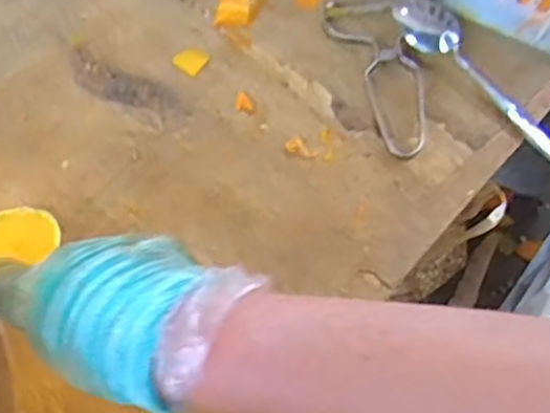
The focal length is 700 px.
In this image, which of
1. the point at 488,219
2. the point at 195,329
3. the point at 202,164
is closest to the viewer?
the point at 195,329

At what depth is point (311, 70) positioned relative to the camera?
1.798ft

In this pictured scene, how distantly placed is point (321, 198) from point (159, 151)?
0.395ft

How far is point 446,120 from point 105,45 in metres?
0.260

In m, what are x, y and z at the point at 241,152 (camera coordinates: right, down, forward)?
(-0.025, -0.037, 0.515)

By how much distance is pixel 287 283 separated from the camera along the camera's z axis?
486 mm

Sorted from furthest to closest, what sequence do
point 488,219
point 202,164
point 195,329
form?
point 488,219
point 202,164
point 195,329

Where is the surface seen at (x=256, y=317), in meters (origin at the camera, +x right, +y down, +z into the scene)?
(-0.008, 0.045, 0.282)

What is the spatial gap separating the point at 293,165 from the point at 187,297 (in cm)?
23.7

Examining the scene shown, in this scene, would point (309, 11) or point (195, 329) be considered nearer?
point (195, 329)

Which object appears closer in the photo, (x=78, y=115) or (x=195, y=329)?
(x=195, y=329)

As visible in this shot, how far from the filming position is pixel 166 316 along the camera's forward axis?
28.9 centimetres

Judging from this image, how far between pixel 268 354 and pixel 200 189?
247 mm

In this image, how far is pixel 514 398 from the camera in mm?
241

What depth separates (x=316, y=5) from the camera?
1.830 feet

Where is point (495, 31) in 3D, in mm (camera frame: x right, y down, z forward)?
(165, -129, 561)

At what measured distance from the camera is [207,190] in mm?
506

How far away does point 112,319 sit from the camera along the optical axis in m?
0.297

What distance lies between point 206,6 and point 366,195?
19.1 cm

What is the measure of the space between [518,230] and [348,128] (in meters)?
0.410

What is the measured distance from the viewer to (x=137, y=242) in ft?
1.088

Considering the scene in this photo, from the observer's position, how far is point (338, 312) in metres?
0.283
